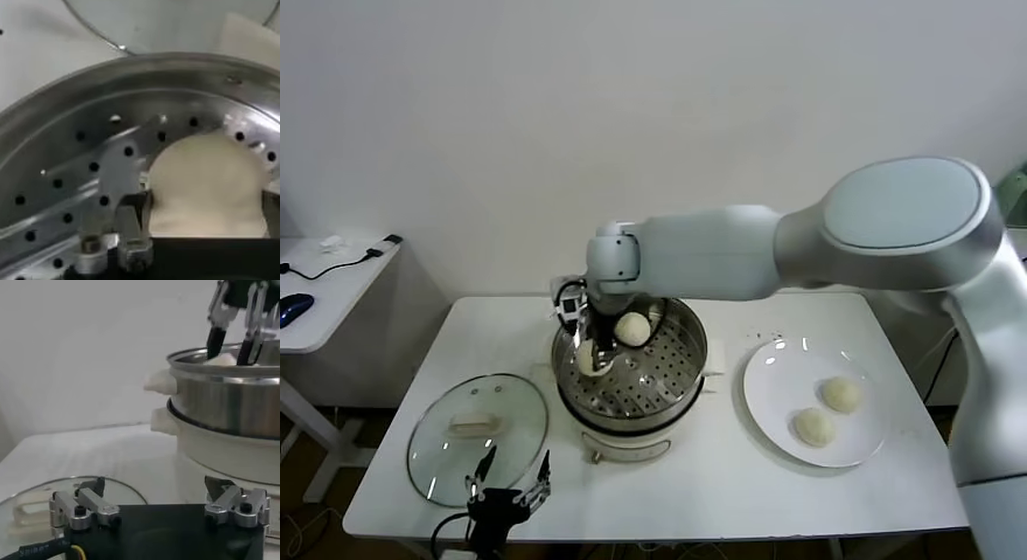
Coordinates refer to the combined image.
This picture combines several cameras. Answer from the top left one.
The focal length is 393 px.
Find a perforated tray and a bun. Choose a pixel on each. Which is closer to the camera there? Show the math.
Perforated tray: pixel (59, 216), depth: about 26.4 cm
Bun: pixel (206, 185), depth: about 22.5 cm
Compare the depths: 22.5 < 26.4
Closer to the camera: bun
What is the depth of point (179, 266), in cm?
14.7
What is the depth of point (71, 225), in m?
0.264
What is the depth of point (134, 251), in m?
0.144
